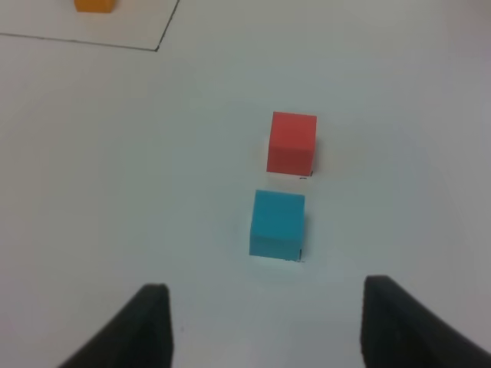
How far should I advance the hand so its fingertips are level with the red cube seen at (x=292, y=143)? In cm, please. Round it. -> 29 cm
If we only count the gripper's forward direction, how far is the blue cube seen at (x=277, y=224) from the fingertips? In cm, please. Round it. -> 23 cm
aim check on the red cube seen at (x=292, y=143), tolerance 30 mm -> no
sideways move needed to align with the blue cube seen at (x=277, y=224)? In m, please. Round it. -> 0.03 m right
